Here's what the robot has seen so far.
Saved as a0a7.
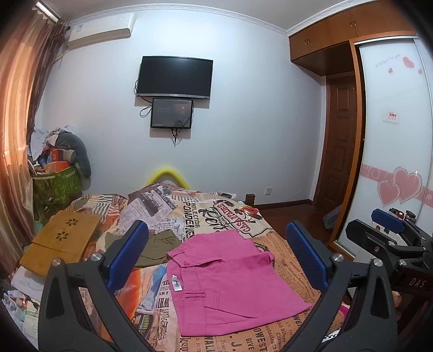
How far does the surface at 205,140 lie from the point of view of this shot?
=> 169.3 centimeters
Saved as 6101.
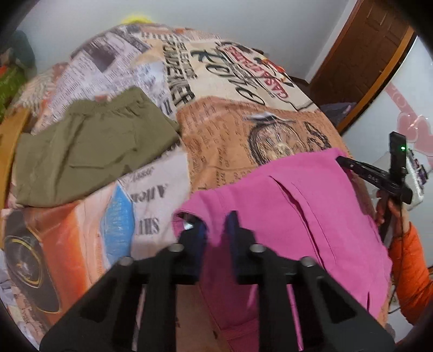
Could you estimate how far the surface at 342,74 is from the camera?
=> 128.0 centimeters
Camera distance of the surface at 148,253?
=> 11.6 centimeters
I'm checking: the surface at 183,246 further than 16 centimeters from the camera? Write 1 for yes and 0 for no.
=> 0
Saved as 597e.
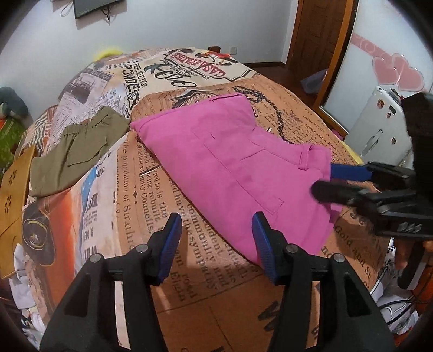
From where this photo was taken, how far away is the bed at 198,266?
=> 10.7 centimeters
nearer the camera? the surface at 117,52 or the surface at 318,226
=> The surface at 318,226
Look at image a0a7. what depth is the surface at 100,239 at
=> 51.2 centimeters
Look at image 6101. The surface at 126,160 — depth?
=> 21.7 centimeters
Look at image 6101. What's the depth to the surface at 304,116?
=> 31.9 centimeters
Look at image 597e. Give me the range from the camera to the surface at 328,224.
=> 11.7 centimeters
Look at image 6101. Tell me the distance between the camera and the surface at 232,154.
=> 18.9 centimeters
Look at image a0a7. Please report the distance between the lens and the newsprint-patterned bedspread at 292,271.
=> 44.2 centimeters
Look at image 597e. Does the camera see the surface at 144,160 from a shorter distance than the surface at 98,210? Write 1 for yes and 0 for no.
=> 0
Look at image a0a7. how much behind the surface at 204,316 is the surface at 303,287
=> 11.4 centimeters
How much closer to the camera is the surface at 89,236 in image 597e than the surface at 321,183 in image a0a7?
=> 199.7 centimeters
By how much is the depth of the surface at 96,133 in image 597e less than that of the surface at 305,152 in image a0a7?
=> 178.1 centimeters
